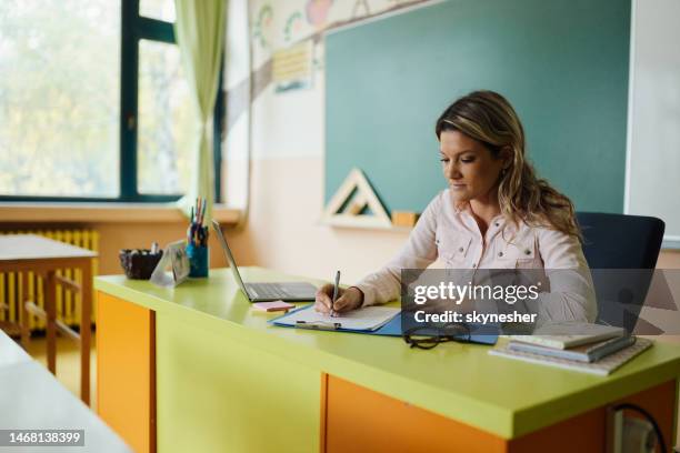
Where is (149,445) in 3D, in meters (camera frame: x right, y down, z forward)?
(-0.52, 0.59, 1.71)

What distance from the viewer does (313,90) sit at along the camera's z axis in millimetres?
3902

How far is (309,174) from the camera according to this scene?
3990 millimetres

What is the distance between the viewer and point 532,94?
270 cm

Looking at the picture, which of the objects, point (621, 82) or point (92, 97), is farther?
point (92, 97)

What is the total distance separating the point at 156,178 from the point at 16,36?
1235 mm

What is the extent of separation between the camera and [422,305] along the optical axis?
59.4 inches

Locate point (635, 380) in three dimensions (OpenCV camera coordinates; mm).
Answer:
(467, 243, 995)

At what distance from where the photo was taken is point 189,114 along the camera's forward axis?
14.9 feet

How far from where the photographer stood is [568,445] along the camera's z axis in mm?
944

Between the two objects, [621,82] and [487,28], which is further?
[487,28]

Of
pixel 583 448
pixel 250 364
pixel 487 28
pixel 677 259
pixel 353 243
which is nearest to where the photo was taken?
pixel 583 448

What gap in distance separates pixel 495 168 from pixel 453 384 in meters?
0.80

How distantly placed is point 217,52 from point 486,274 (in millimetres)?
3395

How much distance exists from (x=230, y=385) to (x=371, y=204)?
83.3 inches

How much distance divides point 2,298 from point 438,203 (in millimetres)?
3089

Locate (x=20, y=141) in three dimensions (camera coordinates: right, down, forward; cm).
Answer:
(-201, -53, 395)

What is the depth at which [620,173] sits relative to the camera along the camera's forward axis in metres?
2.45

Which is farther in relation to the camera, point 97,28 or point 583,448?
point 97,28

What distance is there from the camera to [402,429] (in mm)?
983

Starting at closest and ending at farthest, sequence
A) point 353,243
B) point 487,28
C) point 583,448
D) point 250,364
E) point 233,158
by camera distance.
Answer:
1. point 583,448
2. point 250,364
3. point 487,28
4. point 353,243
5. point 233,158

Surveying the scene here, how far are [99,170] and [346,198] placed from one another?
179 centimetres

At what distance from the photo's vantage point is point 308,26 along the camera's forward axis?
392 cm
